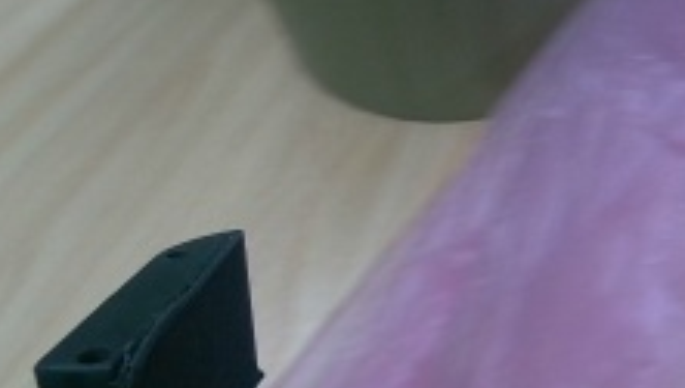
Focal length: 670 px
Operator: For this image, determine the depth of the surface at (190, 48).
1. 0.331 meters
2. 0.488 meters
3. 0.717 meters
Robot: 1.
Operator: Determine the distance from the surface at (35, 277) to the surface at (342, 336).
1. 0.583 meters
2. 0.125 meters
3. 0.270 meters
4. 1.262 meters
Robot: 2.
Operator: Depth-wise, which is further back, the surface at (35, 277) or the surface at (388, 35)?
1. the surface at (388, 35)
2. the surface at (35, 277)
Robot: 2.
